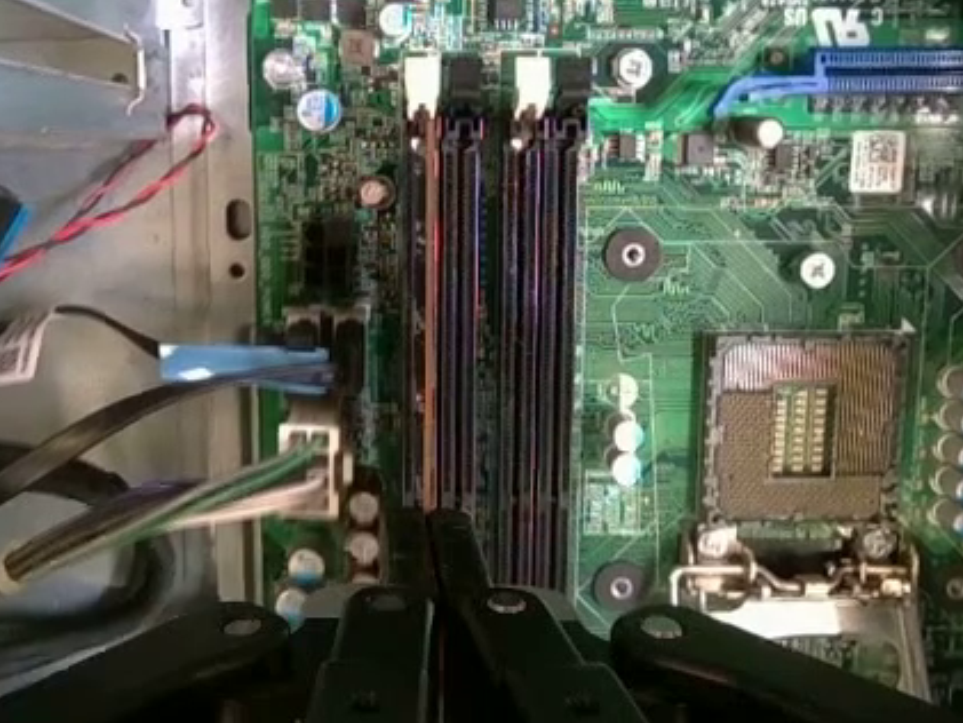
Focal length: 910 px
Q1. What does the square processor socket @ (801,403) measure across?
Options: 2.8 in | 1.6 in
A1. 1.6 in

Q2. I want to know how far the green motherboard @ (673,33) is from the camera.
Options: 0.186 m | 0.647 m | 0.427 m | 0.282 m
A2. 0.186 m

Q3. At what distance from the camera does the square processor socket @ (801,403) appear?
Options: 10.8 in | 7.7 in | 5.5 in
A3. 7.7 in

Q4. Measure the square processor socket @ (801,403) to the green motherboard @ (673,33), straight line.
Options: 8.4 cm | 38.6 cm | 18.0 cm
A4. 8.4 cm

